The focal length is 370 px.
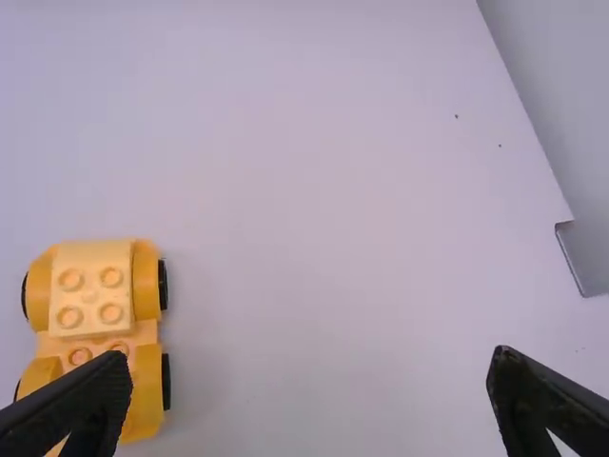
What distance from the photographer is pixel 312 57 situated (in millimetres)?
301

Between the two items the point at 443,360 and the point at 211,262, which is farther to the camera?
the point at 443,360

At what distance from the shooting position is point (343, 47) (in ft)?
1.034

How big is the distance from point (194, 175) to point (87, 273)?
0.093 m

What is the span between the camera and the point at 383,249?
0.854 feet

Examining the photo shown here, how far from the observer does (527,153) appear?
34.2 centimetres

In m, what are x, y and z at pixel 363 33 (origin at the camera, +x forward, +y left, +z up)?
(0.328, -0.052, 0.176)

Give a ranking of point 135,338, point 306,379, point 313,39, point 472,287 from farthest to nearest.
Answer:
1. point 313,39
2. point 472,287
3. point 306,379
4. point 135,338

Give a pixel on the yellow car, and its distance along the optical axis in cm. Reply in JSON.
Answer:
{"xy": [91, 287], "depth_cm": 16.5}

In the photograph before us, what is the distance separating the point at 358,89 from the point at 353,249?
0.139 meters

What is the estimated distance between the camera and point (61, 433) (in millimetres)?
70

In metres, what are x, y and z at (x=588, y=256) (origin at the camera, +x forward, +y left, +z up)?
(0.321, -0.246, -0.021)

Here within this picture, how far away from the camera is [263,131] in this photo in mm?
263

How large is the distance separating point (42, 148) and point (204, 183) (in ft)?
0.306

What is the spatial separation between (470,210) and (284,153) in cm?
15.5

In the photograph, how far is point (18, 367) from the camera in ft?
0.584

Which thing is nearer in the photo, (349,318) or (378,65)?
(349,318)

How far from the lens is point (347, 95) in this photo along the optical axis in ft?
0.978
